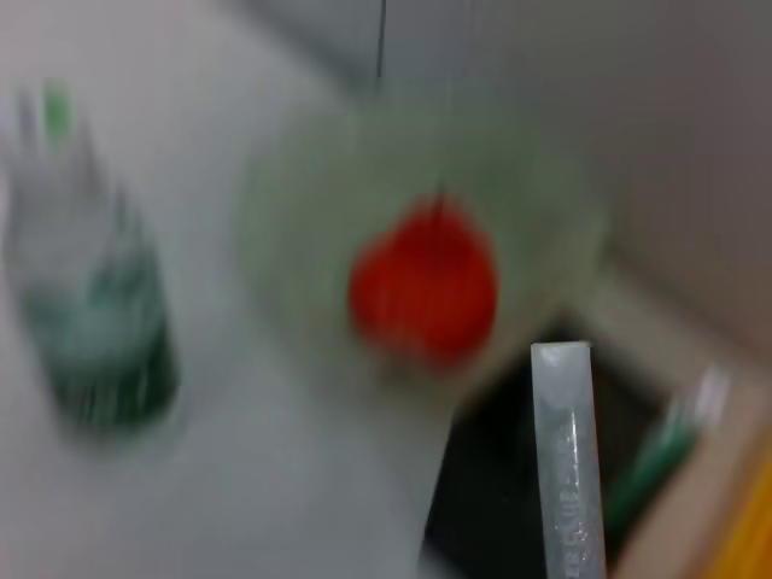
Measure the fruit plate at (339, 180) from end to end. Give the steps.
Physical size ≈ 22.2 cm
Opposite edges: (238, 235), (597, 261)
Size in the image = √((597 − 238)² + (261 − 235)²) = 360 px
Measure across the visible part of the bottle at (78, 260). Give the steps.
Physical size ≈ 5.8 cm
Opposite edges: (10, 283), (149, 237)
Size in the image = √((149 − 10)² + (283 − 237)²) = 146 px
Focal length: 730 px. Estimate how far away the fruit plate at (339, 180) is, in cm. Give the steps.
Depth = focal length × physical size / size in the image = 730 × 22.2 / 360 = 45.0 cm
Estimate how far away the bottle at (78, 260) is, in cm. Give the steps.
Depth = focal length × physical size / size in the image = 730 × 5.8 / 146 = 29.0 cm
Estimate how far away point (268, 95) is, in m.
0.555
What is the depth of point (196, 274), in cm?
44.3
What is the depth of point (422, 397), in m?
0.402
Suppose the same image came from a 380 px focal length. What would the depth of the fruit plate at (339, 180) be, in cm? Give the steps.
Depth = focal length × physical size / size in the image = 380 × 22.2 / 360 = 23.4 cm
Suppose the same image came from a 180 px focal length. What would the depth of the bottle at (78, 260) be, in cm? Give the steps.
Depth = focal length × physical size / size in the image = 180 × 5.8 / 146 = 7.2 cm
